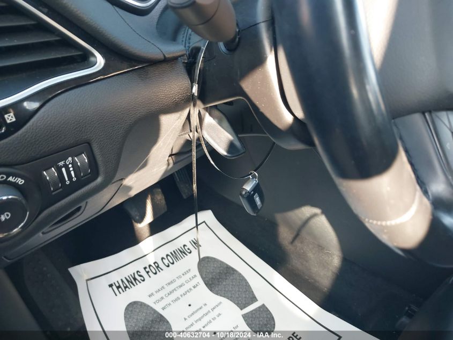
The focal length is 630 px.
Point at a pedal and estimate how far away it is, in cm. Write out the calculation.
Position in the image: (146, 205)
Edges: (130, 216), (163, 194)
Span in pixels = sqrt((163 - 130)**2 + (216 - 194)**2) = 40 px
Physical span ~ 7.1 cm
Depth = focal length * physical span / span in pixels = 630 * 7.1 / 40 = 111.8 cm
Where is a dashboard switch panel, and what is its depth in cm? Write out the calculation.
Position in the image: (61, 173)
Edges: (37, 183), (94, 160)
Span in pixels = sqrt((94 - 37)**2 + (183 - 160)**2) = 61 px
Physical span ~ 7.6 cm
Depth = focal length * physical span / span in pixels = 630 * 7.6 / 61 = 78.5 cm
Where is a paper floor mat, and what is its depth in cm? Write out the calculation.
Position in the image: (198, 293)
Edges: (71, 273), (373, 338)
Span in pixels = sqrt((373 - 71)**2 + (338 - 273)**2) = 309 px
Physical span ~ 49.4 cm
Depth = focal length * physical span / span in pixels = 630 * 49.4 / 309 = 100.7 cm
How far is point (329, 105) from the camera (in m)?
0.635
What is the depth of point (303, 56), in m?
0.638
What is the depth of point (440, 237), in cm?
67.5
